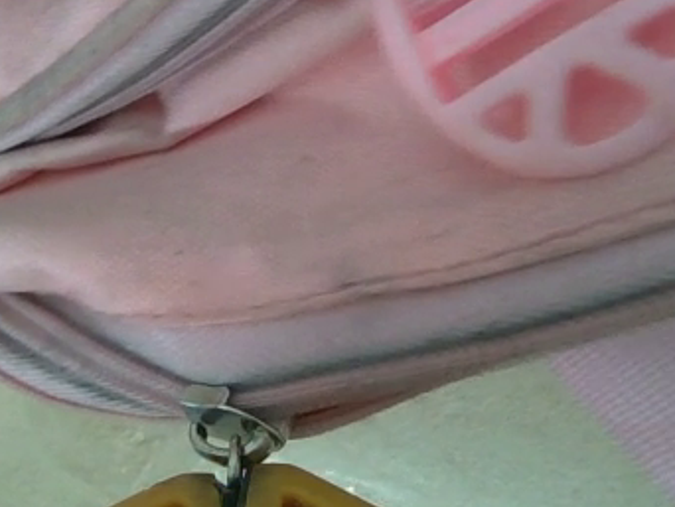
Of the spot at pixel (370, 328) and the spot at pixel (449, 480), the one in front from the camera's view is the spot at pixel (370, 328).
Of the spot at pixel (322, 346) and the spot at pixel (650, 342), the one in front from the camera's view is the spot at pixel (322, 346).
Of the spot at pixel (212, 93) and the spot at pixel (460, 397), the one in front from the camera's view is the spot at pixel (212, 93).
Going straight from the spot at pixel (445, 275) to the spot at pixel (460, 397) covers 7 centimetres.
